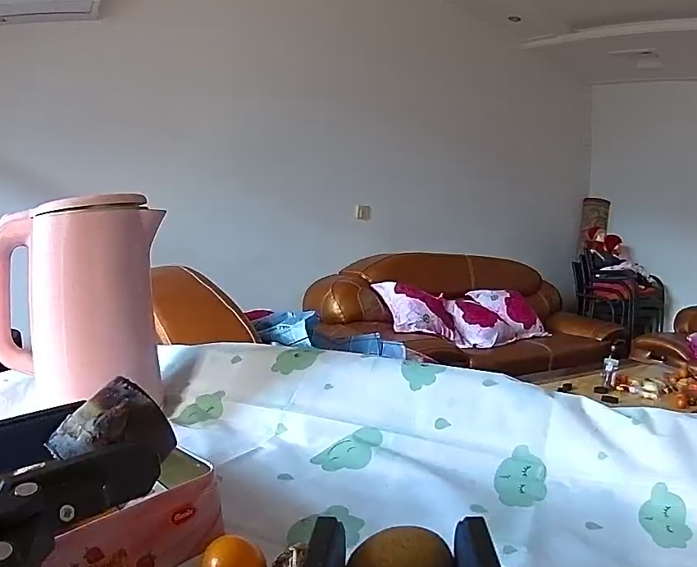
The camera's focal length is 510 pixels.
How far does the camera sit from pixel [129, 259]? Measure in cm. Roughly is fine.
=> Estimated at 45 centimeters.
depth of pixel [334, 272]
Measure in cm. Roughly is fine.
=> 308 centimeters or so.
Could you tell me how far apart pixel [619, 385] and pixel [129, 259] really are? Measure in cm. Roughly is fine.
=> That's roughly 186 centimeters.
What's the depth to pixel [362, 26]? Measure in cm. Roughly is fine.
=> The camera is 304 centimeters from pixel [362, 26].
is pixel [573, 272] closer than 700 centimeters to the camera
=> yes
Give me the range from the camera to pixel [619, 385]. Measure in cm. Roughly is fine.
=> Estimated at 175 centimeters.
